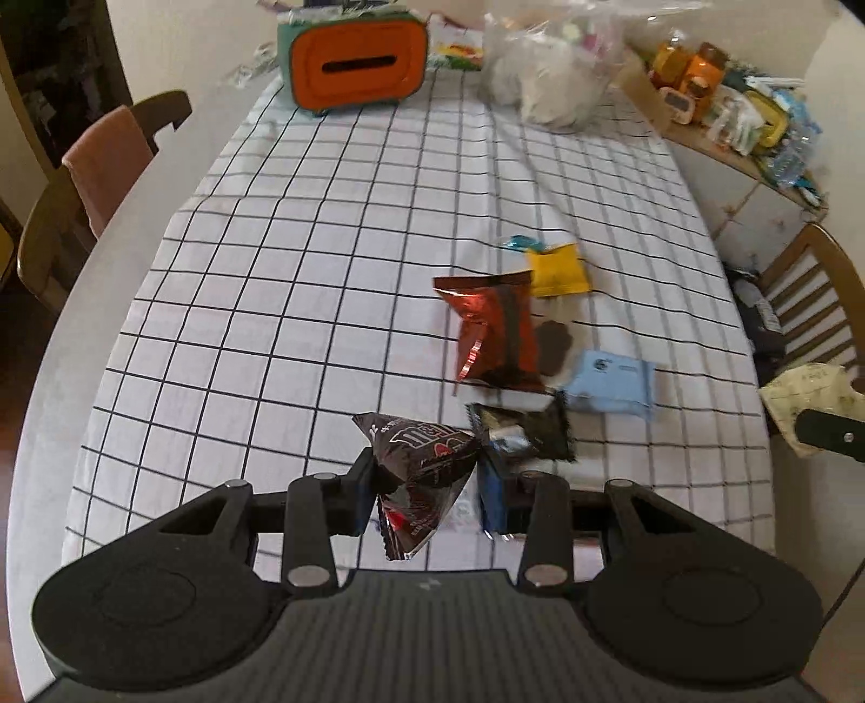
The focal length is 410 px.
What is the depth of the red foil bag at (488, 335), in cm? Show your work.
Real span ≈ 8.8 cm
Opposite edges: (481, 276), (495, 386)
Span in pixels = √((495 - 481)² + (386 - 276)²) = 111 px
Distance from the camera = focal length × real span / span in pixels = 410 × 8.8 / 111 = 32.5 cm
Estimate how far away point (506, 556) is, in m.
0.27
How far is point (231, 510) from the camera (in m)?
0.08
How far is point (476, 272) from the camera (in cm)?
38.1
